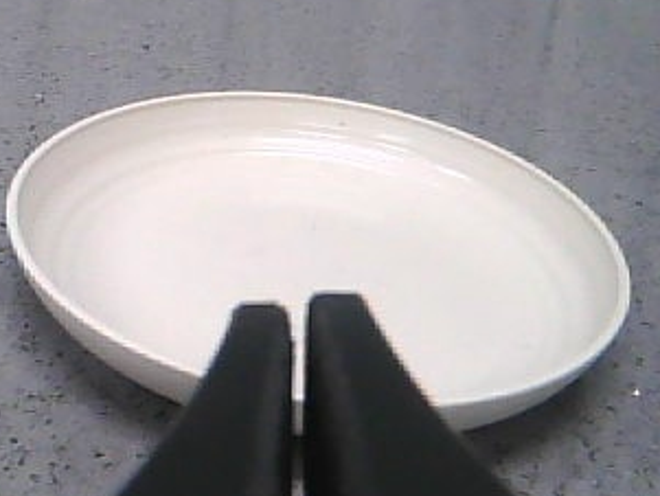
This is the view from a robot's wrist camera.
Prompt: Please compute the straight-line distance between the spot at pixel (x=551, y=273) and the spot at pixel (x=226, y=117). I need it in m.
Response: About 0.141 m.

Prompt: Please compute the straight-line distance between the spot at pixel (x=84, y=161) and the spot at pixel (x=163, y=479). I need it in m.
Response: About 0.311 m.

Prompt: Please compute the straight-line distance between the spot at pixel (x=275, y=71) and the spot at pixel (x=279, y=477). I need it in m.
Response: About 0.478 m.

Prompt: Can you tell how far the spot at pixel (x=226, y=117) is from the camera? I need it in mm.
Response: About 429 mm.

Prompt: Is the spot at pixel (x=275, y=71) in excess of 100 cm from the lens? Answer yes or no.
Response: No.

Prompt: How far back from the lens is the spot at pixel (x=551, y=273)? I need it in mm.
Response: About 372 mm.

